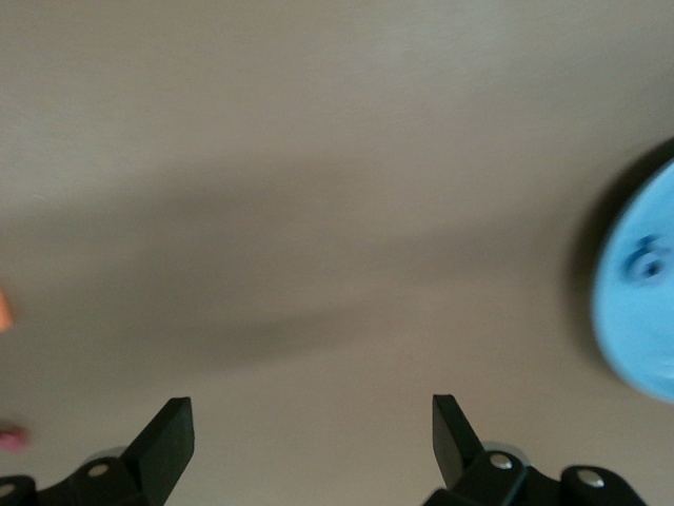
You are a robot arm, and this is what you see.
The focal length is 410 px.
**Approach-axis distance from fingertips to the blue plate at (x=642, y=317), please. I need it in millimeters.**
Around 117 millimeters.

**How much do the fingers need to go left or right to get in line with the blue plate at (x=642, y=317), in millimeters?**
224 millimeters right.

